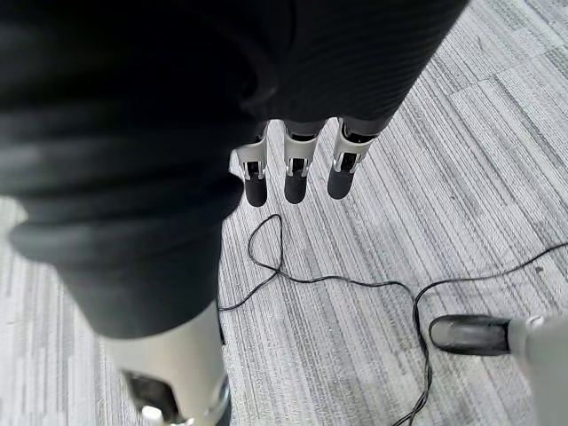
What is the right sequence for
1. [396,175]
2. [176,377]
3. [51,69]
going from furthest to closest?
1. [396,175]
2. [176,377]
3. [51,69]

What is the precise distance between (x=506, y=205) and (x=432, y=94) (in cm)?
30.6

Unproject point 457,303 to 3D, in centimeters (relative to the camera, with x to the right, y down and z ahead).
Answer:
(34.1, 14.9, 50.7)

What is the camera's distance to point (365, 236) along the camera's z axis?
1.962ft

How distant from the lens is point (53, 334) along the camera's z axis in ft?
2.71

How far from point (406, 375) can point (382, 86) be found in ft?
1.98

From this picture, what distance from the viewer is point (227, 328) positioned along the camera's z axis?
66.0 centimetres

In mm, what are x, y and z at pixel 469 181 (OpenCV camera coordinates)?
(409, -92, 567)

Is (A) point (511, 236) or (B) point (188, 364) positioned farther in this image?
(A) point (511, 236)

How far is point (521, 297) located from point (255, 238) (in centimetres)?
54.3

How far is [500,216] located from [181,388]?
662mm

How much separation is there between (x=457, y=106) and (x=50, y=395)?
51.86 inches

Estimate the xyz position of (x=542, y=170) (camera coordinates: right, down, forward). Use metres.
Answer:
(0.534, -0.108, 0.532)

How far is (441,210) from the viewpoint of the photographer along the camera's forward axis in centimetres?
56.6

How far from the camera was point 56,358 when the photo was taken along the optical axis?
2.609 feet

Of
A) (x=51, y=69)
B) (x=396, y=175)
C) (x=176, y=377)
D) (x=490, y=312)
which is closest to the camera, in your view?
(x=51, y=69)

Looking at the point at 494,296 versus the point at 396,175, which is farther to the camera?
the point at 396,175

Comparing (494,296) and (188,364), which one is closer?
(188,364)

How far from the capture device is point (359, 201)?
623mm

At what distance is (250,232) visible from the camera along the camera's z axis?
0.70 m

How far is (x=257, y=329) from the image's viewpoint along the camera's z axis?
632 mm

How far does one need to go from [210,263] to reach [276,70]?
0.05m

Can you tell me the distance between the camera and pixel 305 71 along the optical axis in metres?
0.06
